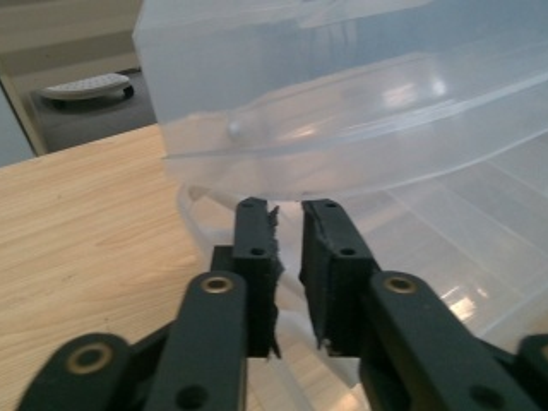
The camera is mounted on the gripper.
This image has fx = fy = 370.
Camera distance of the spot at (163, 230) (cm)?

Approximately 34 centimeters.

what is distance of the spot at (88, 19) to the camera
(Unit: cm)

I'd estimate 116 centimeters.

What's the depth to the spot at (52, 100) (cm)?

The depth is 180 centimeters.

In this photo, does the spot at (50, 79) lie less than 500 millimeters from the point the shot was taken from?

no

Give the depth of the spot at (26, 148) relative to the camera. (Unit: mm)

1253 millimeters.

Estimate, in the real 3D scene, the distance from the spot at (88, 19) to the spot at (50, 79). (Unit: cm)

About 24 centimeters.

